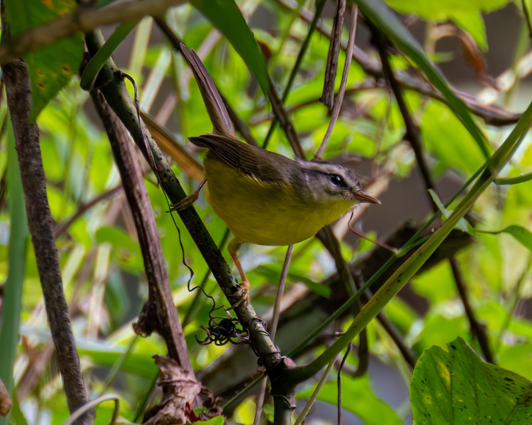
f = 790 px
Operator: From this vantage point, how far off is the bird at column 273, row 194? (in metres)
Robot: Roughly 0.360 metres.
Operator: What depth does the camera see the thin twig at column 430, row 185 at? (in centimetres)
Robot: Roughly 36.2 centimetres.
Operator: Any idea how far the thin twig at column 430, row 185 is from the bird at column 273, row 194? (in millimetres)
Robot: Roughly 72 millimetres.
